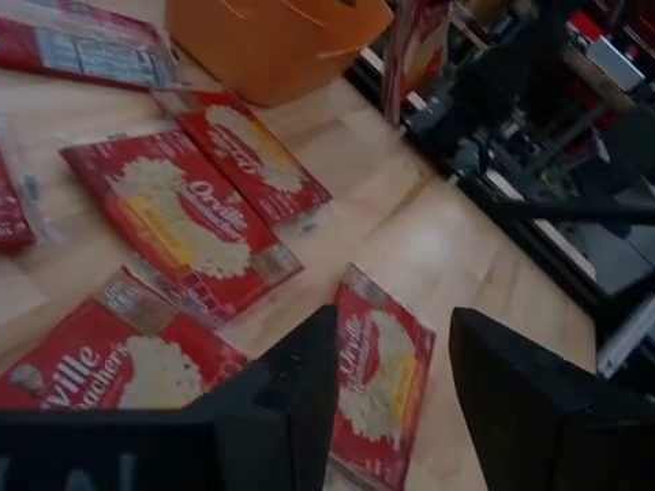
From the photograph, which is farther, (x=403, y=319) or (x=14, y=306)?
(x=403, y=319)

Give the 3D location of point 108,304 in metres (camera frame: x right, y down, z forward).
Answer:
(-0.125, 0.034, 0.261)

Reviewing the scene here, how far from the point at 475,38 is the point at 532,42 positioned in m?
2.283

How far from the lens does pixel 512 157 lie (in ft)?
11.423

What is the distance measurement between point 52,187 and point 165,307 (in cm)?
11.3

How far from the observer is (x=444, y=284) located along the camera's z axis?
487 mm

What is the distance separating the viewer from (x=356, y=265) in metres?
0.418

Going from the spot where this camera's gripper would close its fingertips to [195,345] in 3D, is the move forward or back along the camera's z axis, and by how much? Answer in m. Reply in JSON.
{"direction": "forward", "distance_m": 0.167}

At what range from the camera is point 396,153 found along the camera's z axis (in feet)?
2.043

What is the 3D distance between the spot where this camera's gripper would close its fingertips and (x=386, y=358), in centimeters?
25.9

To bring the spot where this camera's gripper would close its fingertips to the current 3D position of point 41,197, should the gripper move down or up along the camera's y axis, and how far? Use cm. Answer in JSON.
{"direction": "up", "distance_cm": 5.1}

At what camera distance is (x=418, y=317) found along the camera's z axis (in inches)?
16.61

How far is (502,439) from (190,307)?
0.815ft

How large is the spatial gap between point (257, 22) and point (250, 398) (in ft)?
1.407

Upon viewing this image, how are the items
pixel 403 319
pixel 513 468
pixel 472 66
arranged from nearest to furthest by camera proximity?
1. pixel 513 468
2. pixel 403 319
3. pixel 472 66

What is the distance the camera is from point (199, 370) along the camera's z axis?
267 millimetres

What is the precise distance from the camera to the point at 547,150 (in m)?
3.289

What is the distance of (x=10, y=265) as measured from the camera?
258 mm

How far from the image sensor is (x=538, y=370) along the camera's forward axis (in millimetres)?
68

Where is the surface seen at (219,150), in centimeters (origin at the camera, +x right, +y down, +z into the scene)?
(-9.3, -8.2, 39.1)

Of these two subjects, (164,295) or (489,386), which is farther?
(164,295)

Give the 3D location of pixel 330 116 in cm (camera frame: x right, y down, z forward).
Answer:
(0.5, -16.8, 58.0)

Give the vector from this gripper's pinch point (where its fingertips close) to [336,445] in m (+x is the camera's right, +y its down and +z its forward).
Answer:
(-0.012, 0.110, 0.178)

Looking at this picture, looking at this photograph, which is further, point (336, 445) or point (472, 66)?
point (472, 66)

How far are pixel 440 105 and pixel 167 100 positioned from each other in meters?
0.414

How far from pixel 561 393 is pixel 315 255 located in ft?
1.124

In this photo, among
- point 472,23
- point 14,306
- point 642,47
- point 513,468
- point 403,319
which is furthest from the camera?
point 642,47
